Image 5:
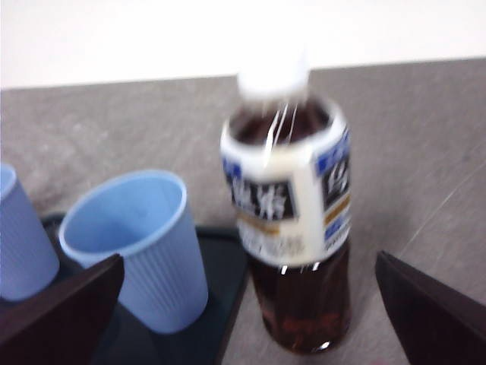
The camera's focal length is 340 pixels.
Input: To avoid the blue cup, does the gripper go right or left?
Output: right
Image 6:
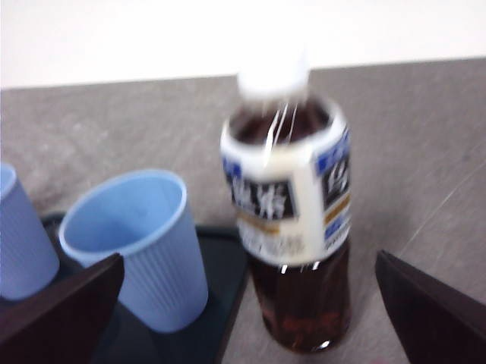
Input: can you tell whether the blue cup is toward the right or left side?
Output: left
